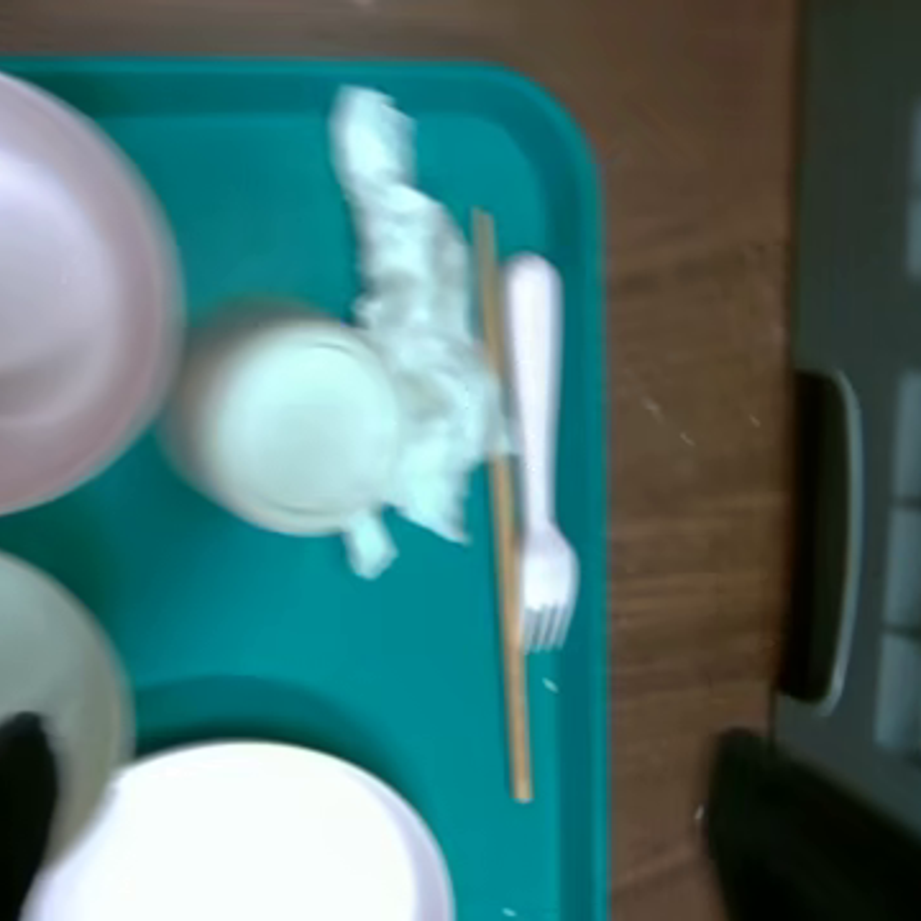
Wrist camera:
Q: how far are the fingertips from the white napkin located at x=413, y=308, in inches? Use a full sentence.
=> The distance separating the white napkin from the fingertips is 8.1 inches.
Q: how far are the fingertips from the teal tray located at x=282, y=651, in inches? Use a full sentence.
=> The distance separating the teal tray from the fingertips is 8.8 inches.
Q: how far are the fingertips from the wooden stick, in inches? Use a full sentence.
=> The distance separating the wooden stick from the fingertips is 9.3 inches.
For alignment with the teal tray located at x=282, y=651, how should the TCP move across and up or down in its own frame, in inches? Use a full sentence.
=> The alignment correction needed for the teal tray located at x=282, y=651 in gripper coordinates is 1.5 inches to the left and 5.0 inches down.
